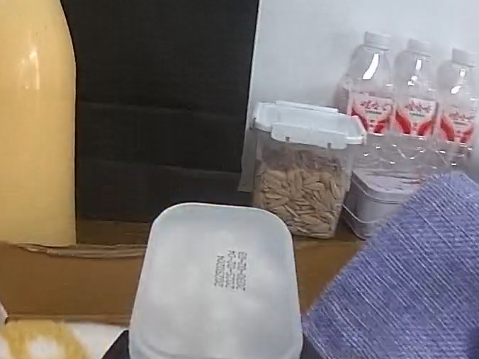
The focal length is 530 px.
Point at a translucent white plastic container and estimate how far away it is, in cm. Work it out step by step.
Location: (217, 312)
Endpoints: (129, 344), (302, 344)
Apparent size = 302 - 129 = 173 px
Physical size ≈ 3.8 cm
Distance = focal length · physical size / apparent size = 530 · 3.8 / 173 = 11.6 cm
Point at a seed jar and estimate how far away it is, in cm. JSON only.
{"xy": [305, 171], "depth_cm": 54.5}
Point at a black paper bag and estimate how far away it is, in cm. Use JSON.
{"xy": [160, 64], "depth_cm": 51.5}
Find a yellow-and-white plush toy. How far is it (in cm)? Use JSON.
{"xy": [47, 348], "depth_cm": 26.5}
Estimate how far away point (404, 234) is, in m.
0.17
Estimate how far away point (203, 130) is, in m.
0.54
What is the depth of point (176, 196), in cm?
56.4
